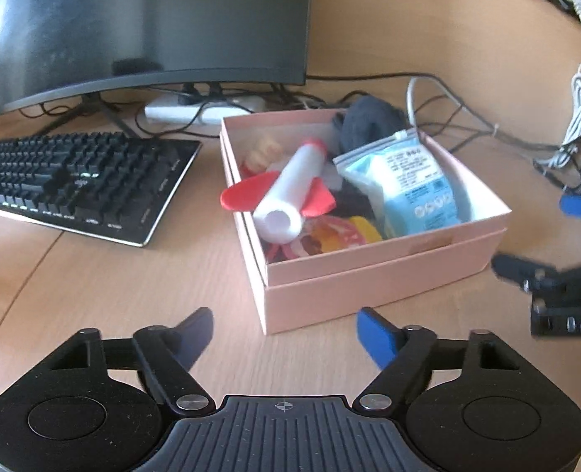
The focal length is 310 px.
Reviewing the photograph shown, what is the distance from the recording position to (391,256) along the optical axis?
0.176 meters

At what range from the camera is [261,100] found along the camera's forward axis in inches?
16.77

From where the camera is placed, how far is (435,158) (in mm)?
273

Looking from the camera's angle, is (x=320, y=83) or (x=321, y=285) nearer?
(x=321, y=285)

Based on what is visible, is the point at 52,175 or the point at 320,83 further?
the point at 320,83

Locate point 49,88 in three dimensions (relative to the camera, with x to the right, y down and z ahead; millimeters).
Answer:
(-358, -223, 319)

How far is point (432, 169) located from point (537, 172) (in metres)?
0.355

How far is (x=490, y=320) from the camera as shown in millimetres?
206

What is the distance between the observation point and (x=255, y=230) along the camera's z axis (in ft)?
0.565

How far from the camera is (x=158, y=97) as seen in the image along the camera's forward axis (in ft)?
1.439

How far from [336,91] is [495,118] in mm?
276

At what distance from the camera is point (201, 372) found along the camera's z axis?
17.3cm

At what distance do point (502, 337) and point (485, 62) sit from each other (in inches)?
16.04

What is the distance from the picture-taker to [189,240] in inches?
9.99

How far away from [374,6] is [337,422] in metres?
0.473

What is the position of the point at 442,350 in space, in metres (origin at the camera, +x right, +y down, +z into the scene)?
(0.049, 0.036, 0.086)

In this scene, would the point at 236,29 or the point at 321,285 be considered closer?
the point at 321,285

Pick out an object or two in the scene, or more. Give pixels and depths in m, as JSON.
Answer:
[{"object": "pink box", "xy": [386, 270], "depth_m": 0.182}, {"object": "blue wipes pouch", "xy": [407, 182], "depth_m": 0.231}, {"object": "dark monitor", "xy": [129, 25], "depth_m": 0.273}, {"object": "black keyboard", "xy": [74, 179], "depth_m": 0.260}, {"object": "dark plush", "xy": [370, 122], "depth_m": 0.261}, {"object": "white power strip", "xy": [173, 112], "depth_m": 0.411}]
